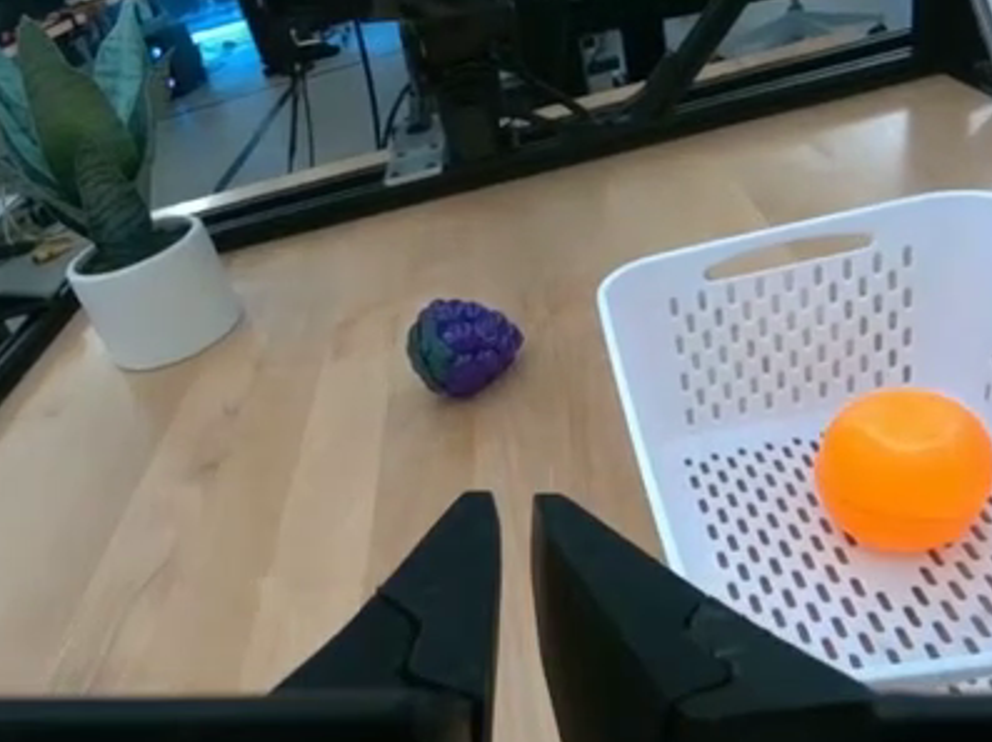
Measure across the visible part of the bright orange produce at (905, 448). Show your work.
Real size ≈ 5.4 cm
Edges: (905, 388), (905, 550)
Apparent size = 550 - 388 = 162 px
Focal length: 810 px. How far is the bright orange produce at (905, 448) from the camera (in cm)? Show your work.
Depth = focal length * real size / apparent size = 810 * 5.4 / 162 = 27.0 cm
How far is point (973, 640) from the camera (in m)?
0.243
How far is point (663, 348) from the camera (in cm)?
33.6
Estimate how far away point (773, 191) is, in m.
0.523
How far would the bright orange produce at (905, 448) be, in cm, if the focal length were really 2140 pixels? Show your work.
Depth = focal length * real size / apparent size = 2140 * 5.4 / 162 = 71.3 cm
